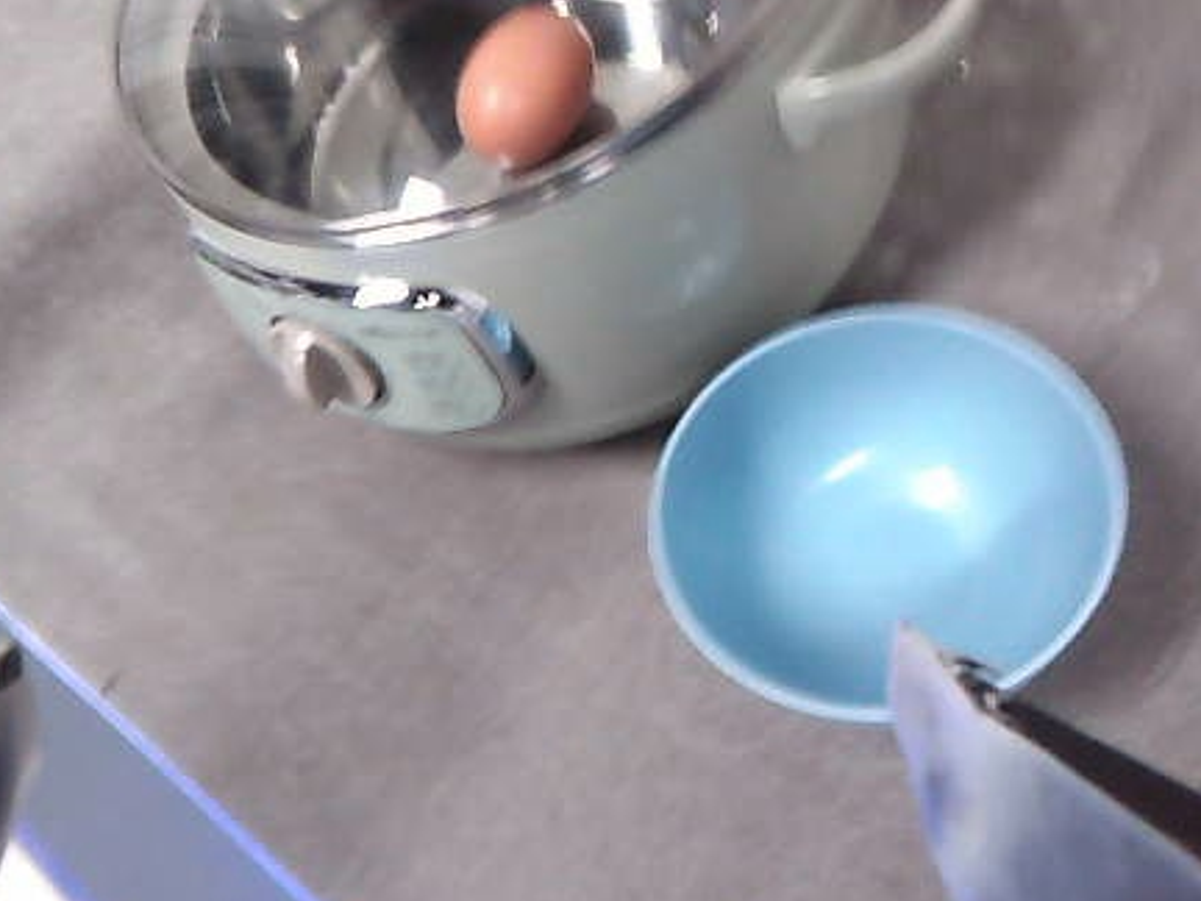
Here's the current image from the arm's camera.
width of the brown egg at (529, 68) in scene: 4.4 cm
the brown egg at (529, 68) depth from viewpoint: 41.8 cm
